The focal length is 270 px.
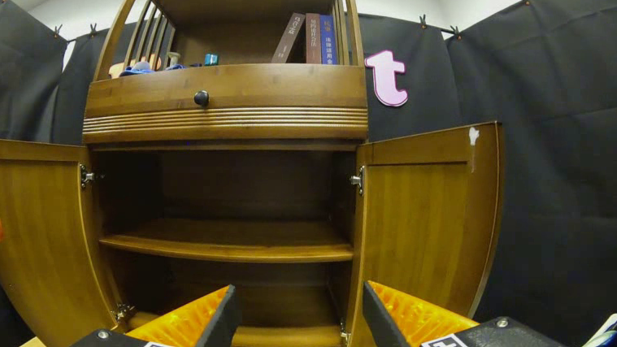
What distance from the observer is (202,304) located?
11.6 cm

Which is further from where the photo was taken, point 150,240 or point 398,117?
point 398,117

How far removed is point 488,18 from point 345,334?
1.610 meters

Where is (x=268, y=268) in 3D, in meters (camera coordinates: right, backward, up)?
(-0.144, -0.900, -0.400)

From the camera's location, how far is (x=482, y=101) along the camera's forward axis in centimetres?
101.0

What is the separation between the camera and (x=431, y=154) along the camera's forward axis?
0.260m

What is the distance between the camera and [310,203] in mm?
906

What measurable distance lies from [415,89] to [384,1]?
1.293m

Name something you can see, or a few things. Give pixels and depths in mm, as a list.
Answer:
- shoe cabinet (230, 193): 859 mm

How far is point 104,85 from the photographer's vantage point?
39.6 cm

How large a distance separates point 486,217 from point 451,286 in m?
0.089

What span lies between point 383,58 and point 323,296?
1165 millimetres

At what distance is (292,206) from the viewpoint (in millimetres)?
895

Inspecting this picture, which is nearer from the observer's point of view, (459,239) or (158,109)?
(459,239)

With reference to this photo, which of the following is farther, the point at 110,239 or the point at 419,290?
the point at 110,239

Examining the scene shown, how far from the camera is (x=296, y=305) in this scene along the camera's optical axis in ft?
2.502

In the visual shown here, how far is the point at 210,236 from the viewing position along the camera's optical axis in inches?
23.20

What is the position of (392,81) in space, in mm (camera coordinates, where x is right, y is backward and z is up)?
(391, -1094, 477)
